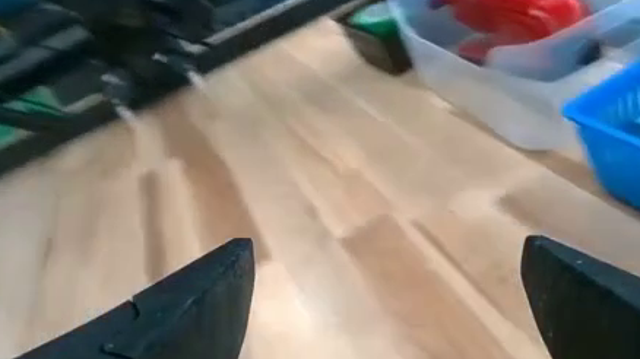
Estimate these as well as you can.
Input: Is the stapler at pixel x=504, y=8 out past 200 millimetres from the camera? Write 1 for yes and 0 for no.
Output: 1
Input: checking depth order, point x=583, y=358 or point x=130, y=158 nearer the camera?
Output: Point x=583, y=358.
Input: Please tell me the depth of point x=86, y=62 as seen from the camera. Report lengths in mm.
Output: 1062 millimetres.
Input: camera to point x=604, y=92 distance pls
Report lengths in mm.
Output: 248 millimetres.
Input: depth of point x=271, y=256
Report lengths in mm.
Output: 327 millimetres.
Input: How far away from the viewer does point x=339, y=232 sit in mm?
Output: 319 millimetres.
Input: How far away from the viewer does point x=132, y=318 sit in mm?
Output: 69 millimetres.
